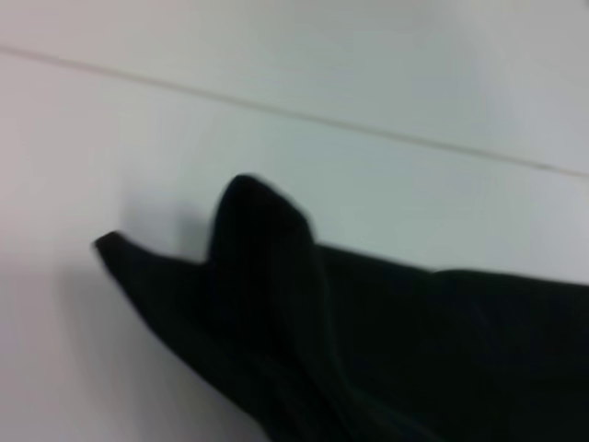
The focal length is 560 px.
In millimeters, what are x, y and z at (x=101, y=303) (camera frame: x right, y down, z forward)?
(-87, 37, 263)

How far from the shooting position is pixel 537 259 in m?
0.478

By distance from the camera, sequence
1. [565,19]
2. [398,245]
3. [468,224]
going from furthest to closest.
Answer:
[565,19]
[468,224]
[398,245]

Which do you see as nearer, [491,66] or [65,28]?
[65,28]

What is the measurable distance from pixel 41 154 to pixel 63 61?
0.238 feet

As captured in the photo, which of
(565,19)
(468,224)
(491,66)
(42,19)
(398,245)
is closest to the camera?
(42,19)

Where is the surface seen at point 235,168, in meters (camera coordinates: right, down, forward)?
(-0.034, -0.036, 0.355)

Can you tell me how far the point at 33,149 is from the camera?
0.290 metres

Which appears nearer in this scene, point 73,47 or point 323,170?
point 73,47

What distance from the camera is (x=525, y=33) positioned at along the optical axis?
769mm

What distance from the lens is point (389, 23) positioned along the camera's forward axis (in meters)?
0.578

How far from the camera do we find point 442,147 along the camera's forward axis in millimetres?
498

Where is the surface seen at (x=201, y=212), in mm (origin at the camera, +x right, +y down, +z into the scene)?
(-50, -7, 323)

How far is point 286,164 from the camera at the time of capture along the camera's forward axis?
38.2 cm

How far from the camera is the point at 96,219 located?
0.286 metres

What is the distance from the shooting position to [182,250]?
0.301 m

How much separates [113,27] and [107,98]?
0.214 ft

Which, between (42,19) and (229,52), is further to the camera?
(229,52)

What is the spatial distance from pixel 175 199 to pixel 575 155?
1.661ft

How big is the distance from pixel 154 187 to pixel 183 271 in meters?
0.055

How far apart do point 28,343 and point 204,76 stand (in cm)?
22.0

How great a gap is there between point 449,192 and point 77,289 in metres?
0.313

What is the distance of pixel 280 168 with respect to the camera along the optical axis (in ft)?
1.236
